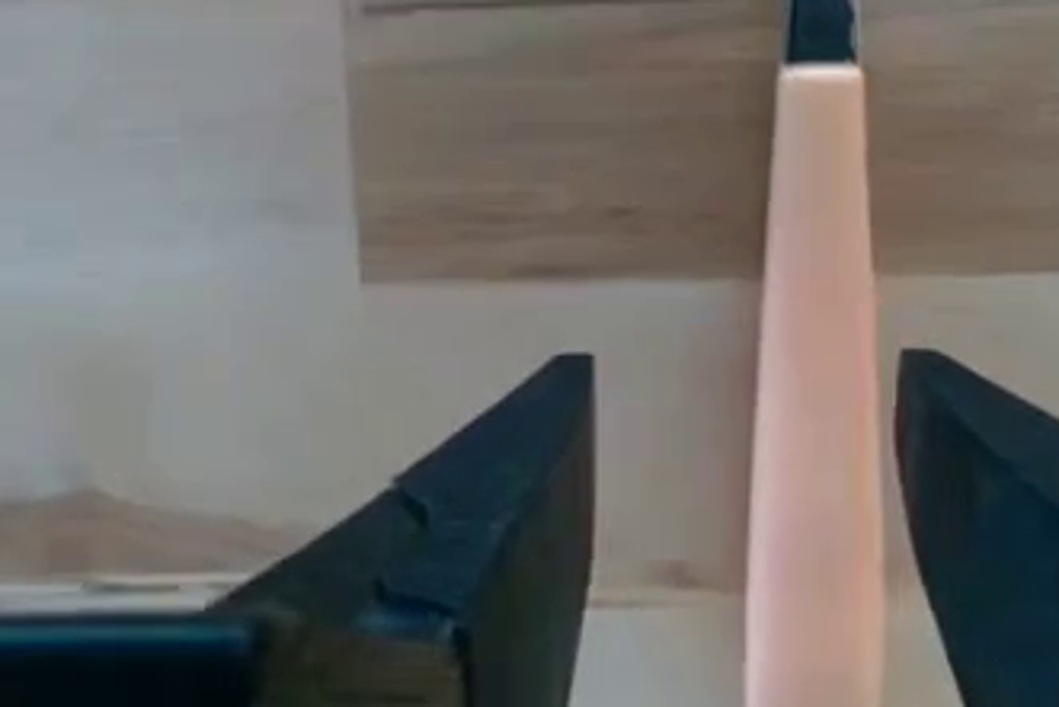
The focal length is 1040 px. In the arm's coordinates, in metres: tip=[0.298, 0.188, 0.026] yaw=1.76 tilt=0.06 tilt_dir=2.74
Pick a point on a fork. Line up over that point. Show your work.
Fork: at (823, 407)
Spot straight below the gripper: (718, 258)
Offset right in the picture ~ 0.013 m
Offset up in the picture ~ -0.015 m
Picture right, in the arm's axes = (cos(yaw), sin(yaw)) = (cos(1.76), sin(1.76)) = (-0.188, 0.982)
Picture up, in the arm's axes = (-sin(yaw), cos(yaw)) = (-0.982, -0.188)
Move = offset right * picture right + offset up * picture up = 0.013 * (-0.188, 0.982) + (-0.015) * (-0.982, -0.188) = (0.012, 0.016) m
Goal = tip + move = (0.298, 0.188) + (0.012, 0.016) = (0.310, 0.204) m
Length of the move = sqrt(0.012**2 + 0.016**2) = 0.02000 m
Lined up already (within 0.02 m)? 0.02000 >= 0.02, so no
